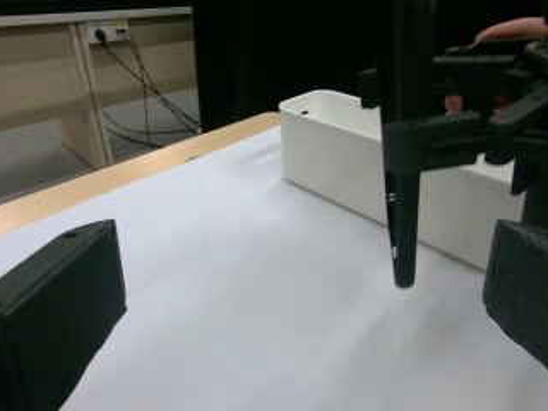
what is distance between the case located at (346, 166) and the spot at pixel (132, 60)
Use cm. Tell me briefly. Roughly 155.7 cm in a straight line.
what is distance between the spot at pixel (33, 170) and the spot at pixel (160, 19)
Use cm. Tell me briefly. Roughly 97.6 cm in a straight line.
what is distance between the spot at pixel (175, 334) and the spot at pixel (16, 120)
Use cm. Tell me briefly. Roughly 153.8 cm in a straight line.
